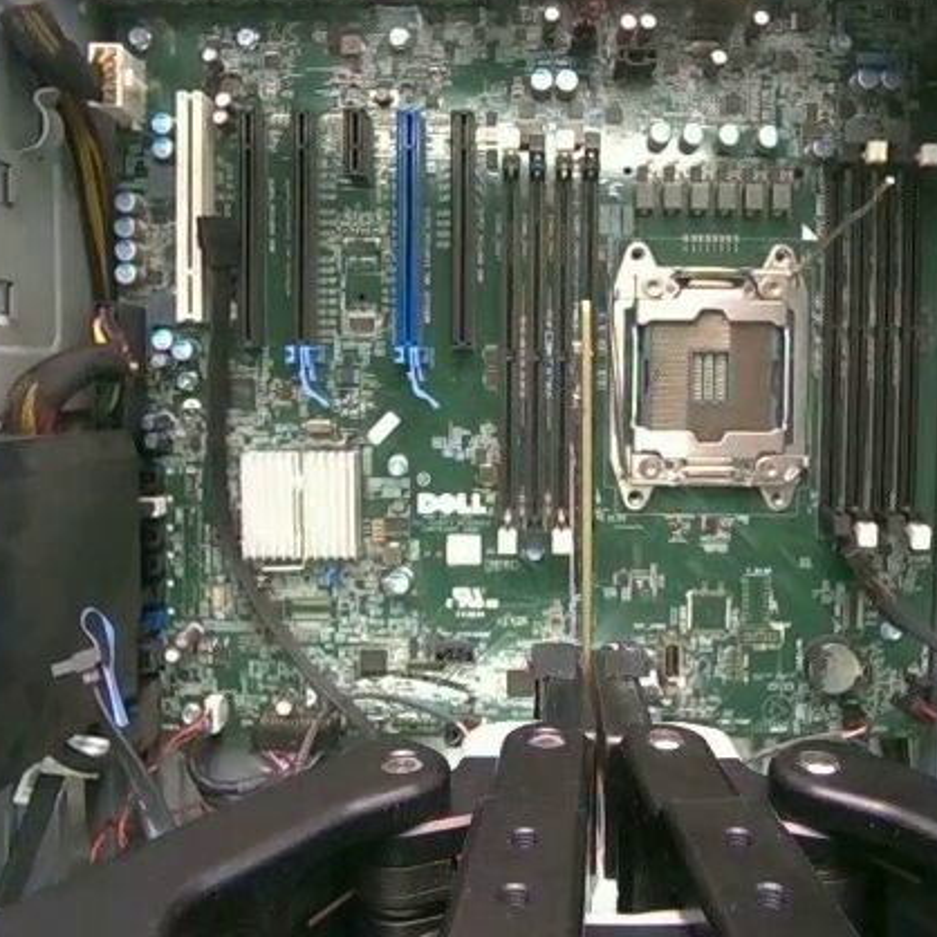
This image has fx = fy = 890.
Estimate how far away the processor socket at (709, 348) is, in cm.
34.4
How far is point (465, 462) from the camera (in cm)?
34.7
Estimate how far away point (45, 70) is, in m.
0.282
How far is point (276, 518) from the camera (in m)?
0.340
